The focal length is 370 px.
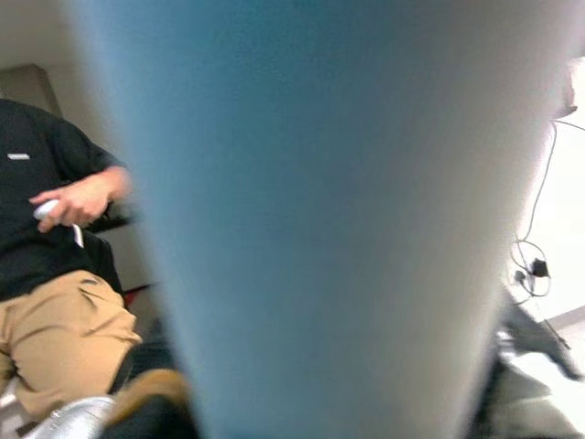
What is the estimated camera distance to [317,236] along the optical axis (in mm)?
50

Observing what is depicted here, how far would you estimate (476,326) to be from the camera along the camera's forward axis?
0.209ft

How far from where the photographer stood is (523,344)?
2.83 inches

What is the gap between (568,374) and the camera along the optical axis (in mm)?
69

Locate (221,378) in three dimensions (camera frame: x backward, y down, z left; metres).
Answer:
(-0.064, 0.029, 0.013)

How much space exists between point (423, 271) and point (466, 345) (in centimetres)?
2.2

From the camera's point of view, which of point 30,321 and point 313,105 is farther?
point 30,321

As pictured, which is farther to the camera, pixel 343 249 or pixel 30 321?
pixel 30 321

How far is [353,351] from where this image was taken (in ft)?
0.187

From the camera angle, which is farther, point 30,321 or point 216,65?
point 30,321

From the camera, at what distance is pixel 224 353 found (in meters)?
0.062

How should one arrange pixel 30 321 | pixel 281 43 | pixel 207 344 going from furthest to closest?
1. pixel 30 321
2. pixel 207 344
3. pixel 281 43

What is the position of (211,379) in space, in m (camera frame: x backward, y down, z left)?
(-0.066, 0.030, 0.015)

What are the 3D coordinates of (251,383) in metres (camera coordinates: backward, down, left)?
(-0.062, 0.029, 0.007)

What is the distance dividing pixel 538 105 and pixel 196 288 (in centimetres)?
5.7

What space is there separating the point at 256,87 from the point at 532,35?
0.114ft

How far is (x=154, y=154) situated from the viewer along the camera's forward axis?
0.052 meters

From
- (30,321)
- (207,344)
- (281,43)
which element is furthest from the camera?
(30,321)

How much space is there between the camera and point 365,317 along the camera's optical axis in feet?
0.178

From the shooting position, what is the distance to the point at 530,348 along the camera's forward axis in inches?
2.80

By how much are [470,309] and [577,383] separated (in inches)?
1.14

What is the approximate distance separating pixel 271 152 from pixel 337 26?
16mm

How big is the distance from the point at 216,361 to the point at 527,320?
0.214ft
